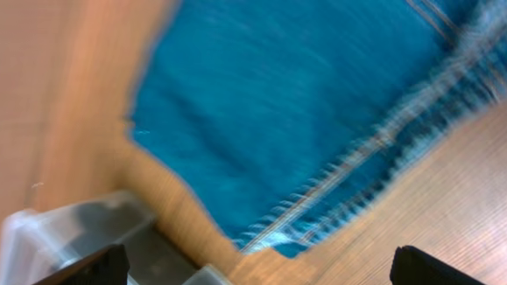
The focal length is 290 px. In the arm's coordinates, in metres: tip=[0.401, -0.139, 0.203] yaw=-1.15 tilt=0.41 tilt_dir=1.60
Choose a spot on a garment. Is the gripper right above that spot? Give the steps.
Garment: pixel (303, 93)
Going straight down, the gripper lands at: (332, 148)
Gap right in the picture ≈ -0.029 m
Gap up in the picture ≈ 0.046 m
Picture right, in the arm's axes = (cos(yaw), sin(yaw)) = (cos(-1.15), sin(-1.15)) = (0.408, -0.913)
Picture up, in the arm's axes = (-sin(yaw), cos(yaw)) = (0.913, 0.408)
Move = gap right × picture right + gap up × picture up = -0.029 × (0.408, -0.913) + 0.046 × (0.913, 0.408) = (0.030, 0.045) m
New position = tip + move = (0.401, -0.139) + (0.030, 0.045) = (0.431, -0.094) m
Distance to move = √(0.030² + 0.045²) = 0.054 m
Lined up (within 0.02 m)? 0.054 ≥ 0.02, so no
